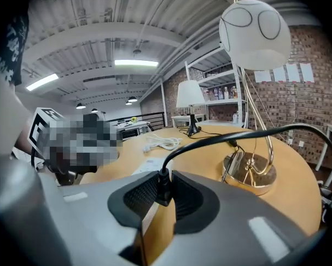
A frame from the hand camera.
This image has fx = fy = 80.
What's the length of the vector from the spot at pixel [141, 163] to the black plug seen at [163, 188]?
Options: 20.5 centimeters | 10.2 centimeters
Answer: 20.5 centimeters
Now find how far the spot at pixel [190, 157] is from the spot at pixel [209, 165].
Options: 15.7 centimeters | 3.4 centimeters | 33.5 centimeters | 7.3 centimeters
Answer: 7.3 centimeters
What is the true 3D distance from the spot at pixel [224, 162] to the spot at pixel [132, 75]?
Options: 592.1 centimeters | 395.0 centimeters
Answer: 395.0 centimeters
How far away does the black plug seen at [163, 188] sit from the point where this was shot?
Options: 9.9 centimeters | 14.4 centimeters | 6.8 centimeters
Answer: 9.9 centimeters
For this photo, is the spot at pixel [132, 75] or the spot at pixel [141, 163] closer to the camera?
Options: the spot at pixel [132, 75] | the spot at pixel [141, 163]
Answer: the spot at pixel [141, 163]
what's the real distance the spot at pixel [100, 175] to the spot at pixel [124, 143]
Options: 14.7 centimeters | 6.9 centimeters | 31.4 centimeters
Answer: 31.4 centimeters
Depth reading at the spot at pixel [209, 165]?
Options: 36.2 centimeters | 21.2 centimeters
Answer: 21.2 centimeters
